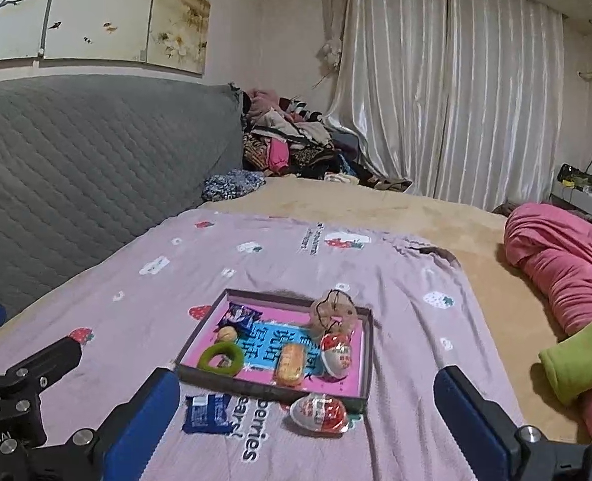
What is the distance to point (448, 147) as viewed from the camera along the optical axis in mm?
2415

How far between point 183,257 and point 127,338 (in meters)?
0.33

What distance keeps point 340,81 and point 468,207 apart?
5.361 feet

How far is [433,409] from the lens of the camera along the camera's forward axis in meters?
0.37

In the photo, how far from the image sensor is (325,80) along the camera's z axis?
2.53 m

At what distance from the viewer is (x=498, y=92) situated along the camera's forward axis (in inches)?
83.97

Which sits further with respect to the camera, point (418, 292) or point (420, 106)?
point (420, 106)

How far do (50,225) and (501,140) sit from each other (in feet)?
10.29

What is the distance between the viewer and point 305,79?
8.394 feet

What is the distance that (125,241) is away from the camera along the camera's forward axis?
36.73 inches

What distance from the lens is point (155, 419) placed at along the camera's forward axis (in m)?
0.08

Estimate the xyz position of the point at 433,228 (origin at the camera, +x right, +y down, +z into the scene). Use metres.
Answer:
(0.544, -0.058, 1.145)

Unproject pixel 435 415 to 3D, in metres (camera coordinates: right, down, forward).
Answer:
(0.201, 0.247, 0.359)

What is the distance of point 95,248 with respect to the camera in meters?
0.80

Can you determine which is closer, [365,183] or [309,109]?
[365,183]

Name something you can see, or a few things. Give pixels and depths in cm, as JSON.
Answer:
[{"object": "dark tray", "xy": [262, 389], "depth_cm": 40.8}, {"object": "blue biscuit packet", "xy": [207, 412], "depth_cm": 35.7}]

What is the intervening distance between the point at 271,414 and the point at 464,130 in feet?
9.09
